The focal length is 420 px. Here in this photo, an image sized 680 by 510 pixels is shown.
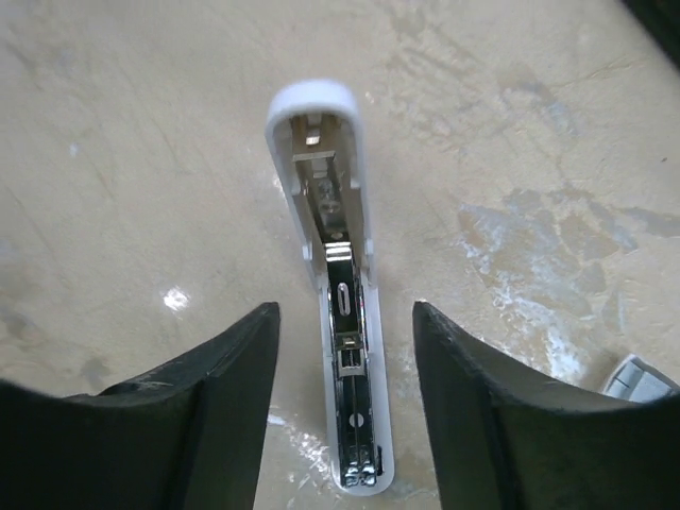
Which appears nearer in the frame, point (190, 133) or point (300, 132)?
point (300, 132)

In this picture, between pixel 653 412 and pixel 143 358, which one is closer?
pixel 653 412

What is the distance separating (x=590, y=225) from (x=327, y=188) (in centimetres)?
15.3

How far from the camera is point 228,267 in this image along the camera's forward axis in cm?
22.5

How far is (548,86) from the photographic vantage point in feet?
0.77

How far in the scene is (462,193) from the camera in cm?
22.5

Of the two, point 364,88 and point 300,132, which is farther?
point 364,88

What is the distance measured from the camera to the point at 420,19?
0.25 m

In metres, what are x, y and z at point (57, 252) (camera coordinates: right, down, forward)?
(-0.165, -0.005, 0.235)

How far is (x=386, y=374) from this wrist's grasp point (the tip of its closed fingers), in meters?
0.07

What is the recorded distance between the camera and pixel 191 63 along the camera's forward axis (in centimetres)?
25.6

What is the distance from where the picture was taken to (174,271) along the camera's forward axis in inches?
8.95

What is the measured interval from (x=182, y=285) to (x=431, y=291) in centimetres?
13.3

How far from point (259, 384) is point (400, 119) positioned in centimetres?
17.1

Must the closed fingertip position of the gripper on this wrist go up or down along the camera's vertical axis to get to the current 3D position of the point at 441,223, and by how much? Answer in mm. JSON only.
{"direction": "up", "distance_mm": 38}

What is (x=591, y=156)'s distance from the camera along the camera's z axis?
224 mm

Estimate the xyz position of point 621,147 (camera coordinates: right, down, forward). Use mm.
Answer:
(147, -62, 224)

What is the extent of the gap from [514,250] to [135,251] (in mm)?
205

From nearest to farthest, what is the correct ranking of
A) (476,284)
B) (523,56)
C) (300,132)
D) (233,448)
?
(233,448), (300,132), (476,284), (523,56)

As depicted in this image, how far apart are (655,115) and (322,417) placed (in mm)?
240

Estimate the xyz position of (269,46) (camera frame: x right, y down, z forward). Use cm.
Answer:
(-4.9, -13.2, 25.5)

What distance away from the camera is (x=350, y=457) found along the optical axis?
0.18 metres

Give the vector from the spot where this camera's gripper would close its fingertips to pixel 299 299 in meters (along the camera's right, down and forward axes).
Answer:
(-0.024, 0.002, 0.070)

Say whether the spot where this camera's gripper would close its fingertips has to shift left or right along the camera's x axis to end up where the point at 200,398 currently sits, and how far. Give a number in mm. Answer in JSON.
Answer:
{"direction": "left", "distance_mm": 26}

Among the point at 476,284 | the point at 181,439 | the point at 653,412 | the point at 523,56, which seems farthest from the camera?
the point at 523,56

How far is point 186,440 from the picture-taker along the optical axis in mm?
72
